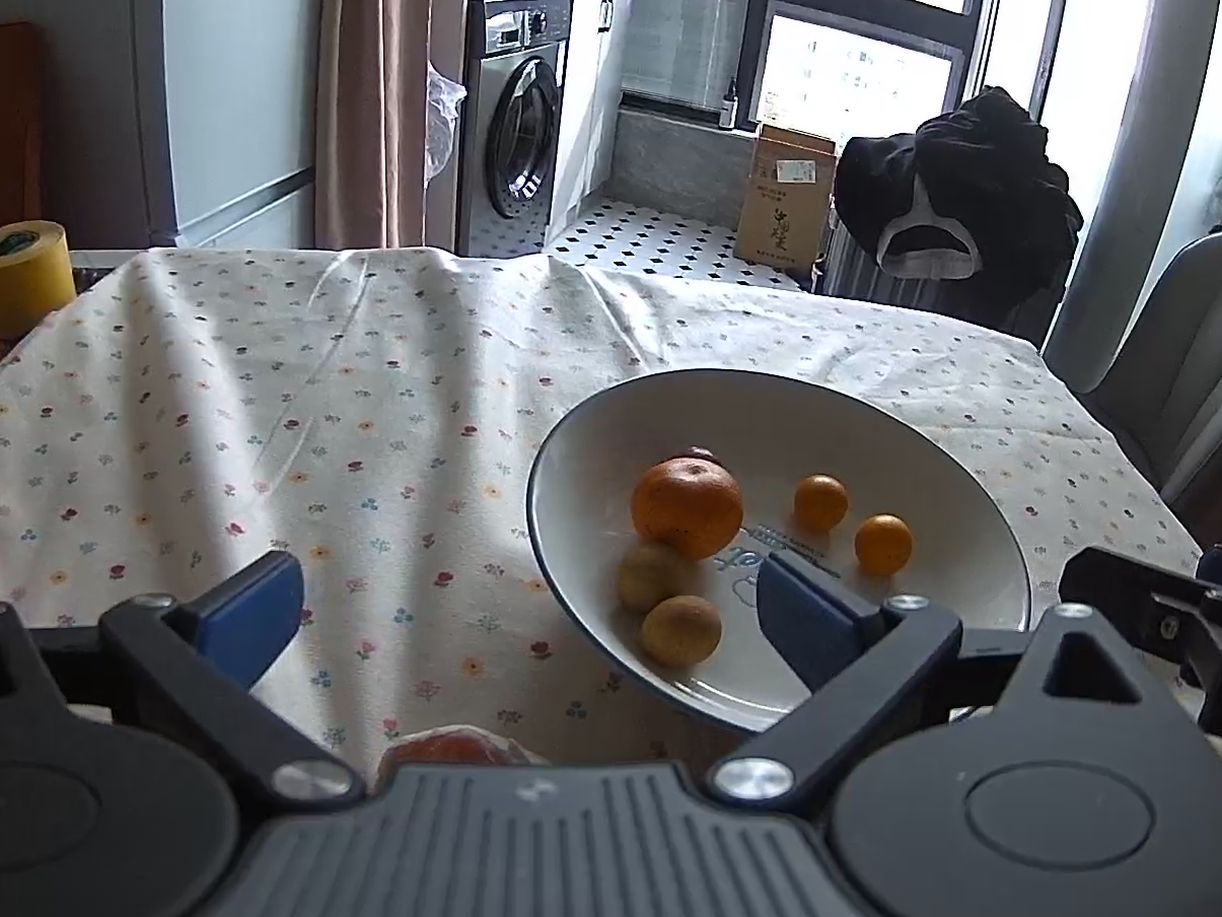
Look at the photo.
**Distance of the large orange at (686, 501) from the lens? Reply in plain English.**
The camera is 27.9 cm from the large orange at (686, 501).

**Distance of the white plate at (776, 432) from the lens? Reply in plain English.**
Estimated at 35.0 cm.

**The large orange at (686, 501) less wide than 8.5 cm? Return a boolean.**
True

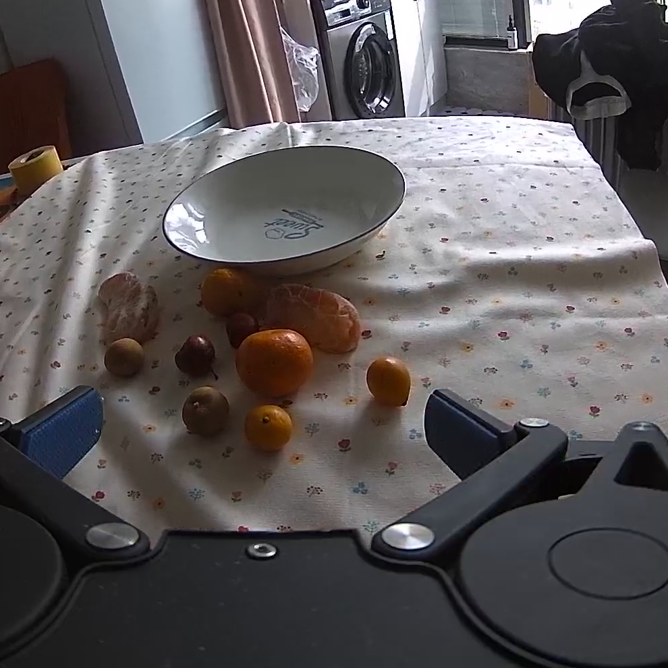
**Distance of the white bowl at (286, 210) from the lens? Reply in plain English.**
The camera is 47.1 cm from the white bowl at (286, 210).

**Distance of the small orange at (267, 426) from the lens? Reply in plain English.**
Estimated at 25.6 cm.

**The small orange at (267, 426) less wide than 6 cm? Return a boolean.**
True

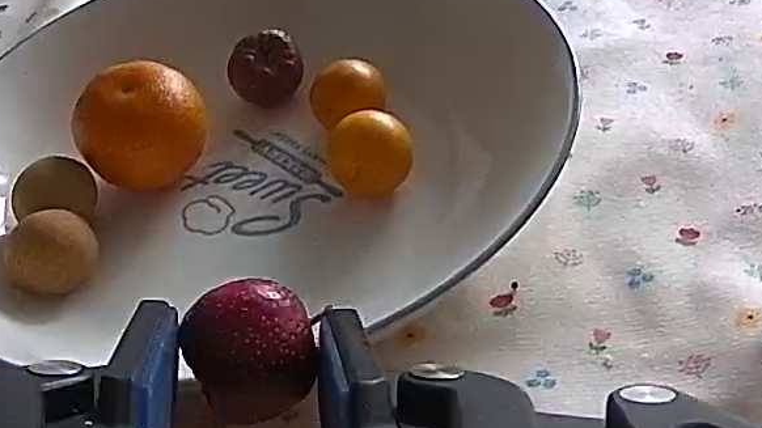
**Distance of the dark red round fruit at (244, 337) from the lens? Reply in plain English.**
The camera is 12.8 cm from the dark red round fruit at (244, 337).

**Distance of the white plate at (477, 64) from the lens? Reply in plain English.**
Estimated at 30.4 cm.

